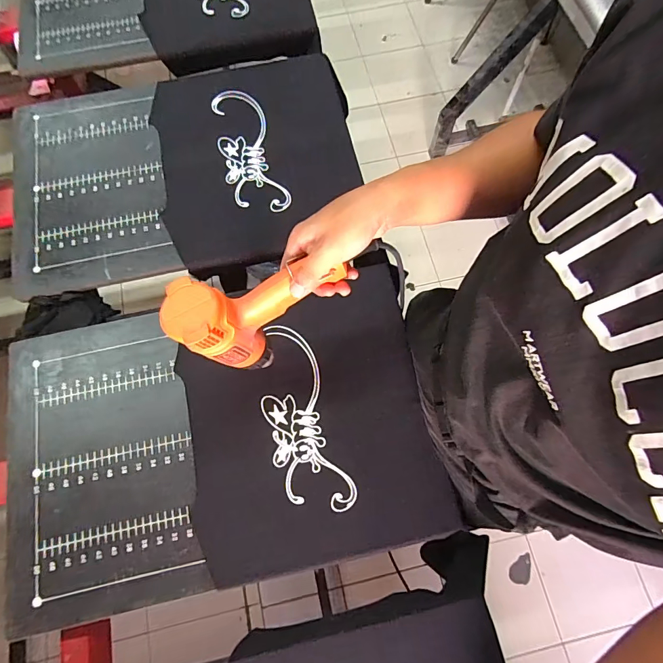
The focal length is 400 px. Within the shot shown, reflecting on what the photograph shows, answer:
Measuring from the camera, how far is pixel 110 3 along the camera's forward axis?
865mm

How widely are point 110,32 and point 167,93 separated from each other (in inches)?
10.46

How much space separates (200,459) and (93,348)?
246mm

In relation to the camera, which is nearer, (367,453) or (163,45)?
(367,453)

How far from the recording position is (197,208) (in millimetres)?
686

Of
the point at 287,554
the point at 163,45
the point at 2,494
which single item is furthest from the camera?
the point at 163,45

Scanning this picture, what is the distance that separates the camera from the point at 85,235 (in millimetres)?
684

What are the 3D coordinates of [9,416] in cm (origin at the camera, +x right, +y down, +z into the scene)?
(-48.4, 12.8, 60.1)

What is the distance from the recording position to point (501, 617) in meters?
1.287

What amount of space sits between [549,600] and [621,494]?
1.405 meters

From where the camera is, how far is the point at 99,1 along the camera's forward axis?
0.874 meters

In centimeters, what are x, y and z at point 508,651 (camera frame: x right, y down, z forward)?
(54.8, 99.0, 123.6)

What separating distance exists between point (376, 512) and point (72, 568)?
40.8cm

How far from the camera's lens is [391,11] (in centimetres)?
220.8

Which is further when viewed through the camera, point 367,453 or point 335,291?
point 367,453

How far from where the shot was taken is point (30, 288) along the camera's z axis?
0.652m

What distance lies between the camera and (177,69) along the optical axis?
0.876 meters

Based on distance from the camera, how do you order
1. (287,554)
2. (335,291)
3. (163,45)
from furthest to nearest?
(163,45) → (287,554) → (335,291)

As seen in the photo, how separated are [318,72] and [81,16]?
0.536 meters

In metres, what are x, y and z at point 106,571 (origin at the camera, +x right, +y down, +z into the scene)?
(-0.296, 0.315, 0.526)

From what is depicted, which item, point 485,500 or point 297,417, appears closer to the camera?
point 485,500

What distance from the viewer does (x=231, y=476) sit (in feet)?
1.835

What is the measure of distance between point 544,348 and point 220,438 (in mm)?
448
